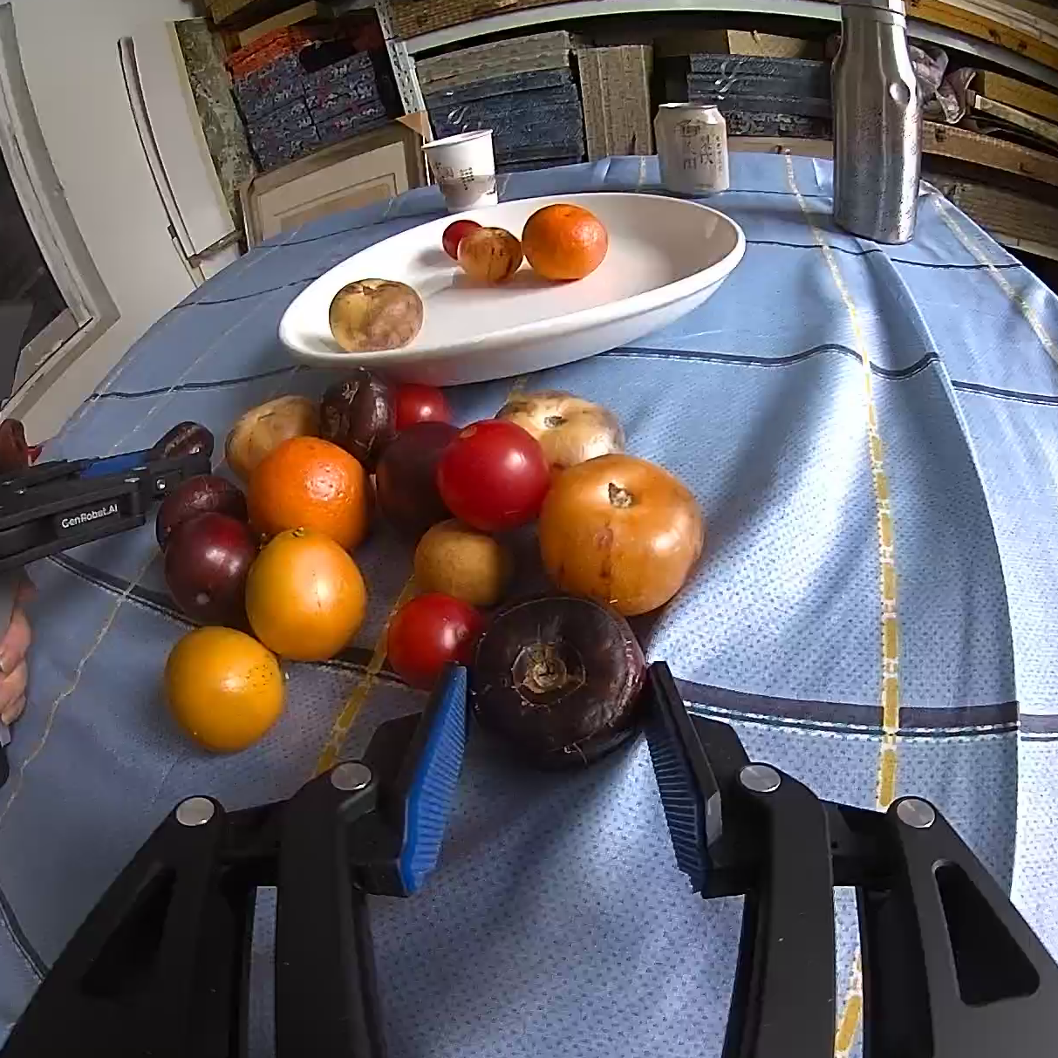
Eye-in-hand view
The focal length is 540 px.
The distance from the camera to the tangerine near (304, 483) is 15.8 cm.
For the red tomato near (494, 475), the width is 2.9 cm.
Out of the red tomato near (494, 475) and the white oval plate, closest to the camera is the red tomato.
